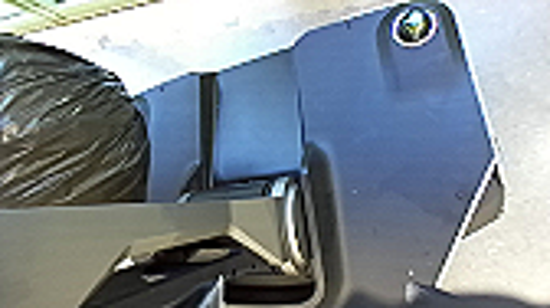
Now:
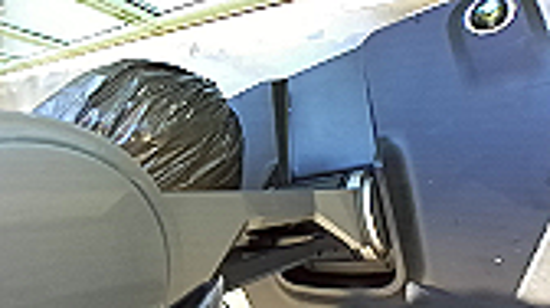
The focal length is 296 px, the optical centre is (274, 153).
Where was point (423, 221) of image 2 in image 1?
[345, 231]
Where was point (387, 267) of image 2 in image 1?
[309, 278]
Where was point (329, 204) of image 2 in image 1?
[246, 216]
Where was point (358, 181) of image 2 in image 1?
[282, 188]
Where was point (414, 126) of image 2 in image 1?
[341, 132]
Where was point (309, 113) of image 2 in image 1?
[238, 112]
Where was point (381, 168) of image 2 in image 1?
[306, 175]
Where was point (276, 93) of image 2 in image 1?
[203, 87]
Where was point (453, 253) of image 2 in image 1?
[371, 265]
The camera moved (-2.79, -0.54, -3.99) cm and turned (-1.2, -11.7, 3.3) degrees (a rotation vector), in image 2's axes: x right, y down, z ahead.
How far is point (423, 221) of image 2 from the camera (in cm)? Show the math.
In image 1: (345, 231)
Lens distortion: small
With the camera's turn undone = (345, 231) rotated by (1.2, 11.7, -3.3) degrees = (417, 224)
Disparity in x = 417 − 423 = -6 px, too small to triangulate
Estimated depth ≈ 39.8 cm
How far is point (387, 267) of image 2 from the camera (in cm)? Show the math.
In image 1: (309, 278)
Lens distortion: small
With the camera's turn undone = (309, 278) rotated by (1.2, 11.7, -3.3) degrees = (380, 273)
Disparity in x = 380 − 387 = -7 px, too small to triangulate
Estimated depth ≈ 40.8 cm
